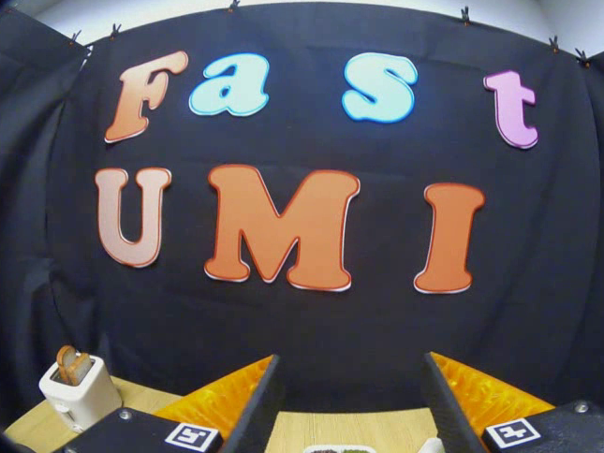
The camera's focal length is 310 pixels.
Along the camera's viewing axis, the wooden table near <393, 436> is 496 mm out.
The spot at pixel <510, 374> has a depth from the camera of 604 mm.
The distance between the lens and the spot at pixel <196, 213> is 702 mm.
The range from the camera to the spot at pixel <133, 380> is 760 mm.
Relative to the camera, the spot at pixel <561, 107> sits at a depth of 562 mm.
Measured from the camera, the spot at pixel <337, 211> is 652 mm away.
